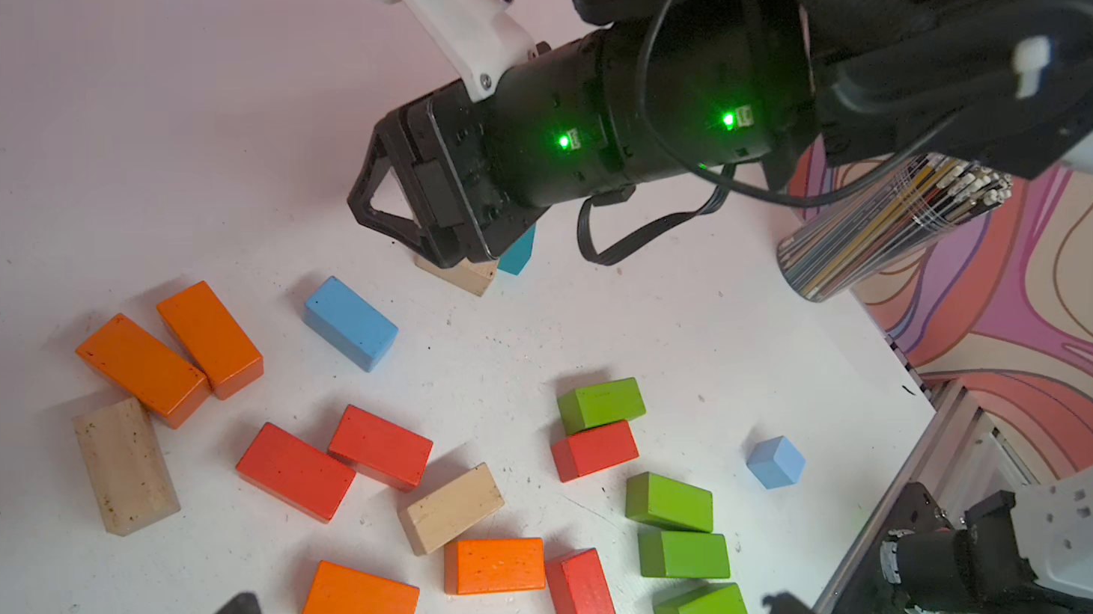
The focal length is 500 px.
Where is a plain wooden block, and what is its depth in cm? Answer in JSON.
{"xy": [126, 470], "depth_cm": 26.0}
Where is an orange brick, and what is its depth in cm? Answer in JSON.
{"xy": [122, 349], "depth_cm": 27.8}
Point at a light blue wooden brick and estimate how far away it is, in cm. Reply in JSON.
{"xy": [341, 315], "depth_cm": 34.1}
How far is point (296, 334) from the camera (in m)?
0.347
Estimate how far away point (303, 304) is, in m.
0.337
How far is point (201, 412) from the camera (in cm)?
30.7
